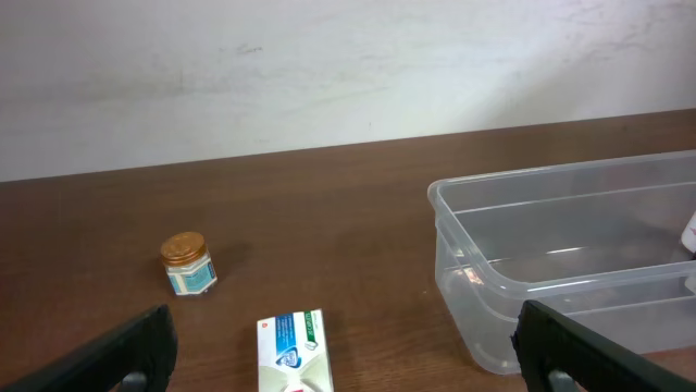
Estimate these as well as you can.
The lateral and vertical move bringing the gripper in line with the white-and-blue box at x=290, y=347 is 4.1 cm left and 13.3 cm down.
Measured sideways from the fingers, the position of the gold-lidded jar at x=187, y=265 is 14.3 cm left.
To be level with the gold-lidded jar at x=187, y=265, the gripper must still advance 18.1 cm.
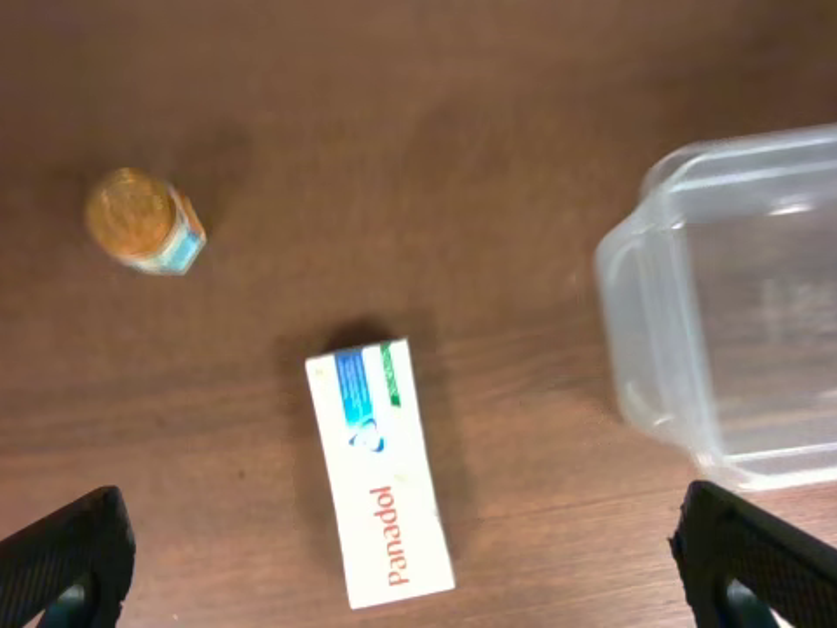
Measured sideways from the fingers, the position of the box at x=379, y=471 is 1.4 cm left.
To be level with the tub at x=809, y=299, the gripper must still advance 21.6 cm.
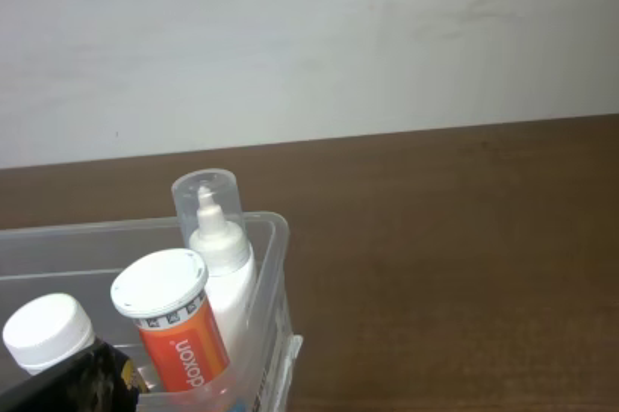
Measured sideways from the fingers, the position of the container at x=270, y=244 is 4.6 cm left.
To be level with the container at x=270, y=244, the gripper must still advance 16.0 cm.
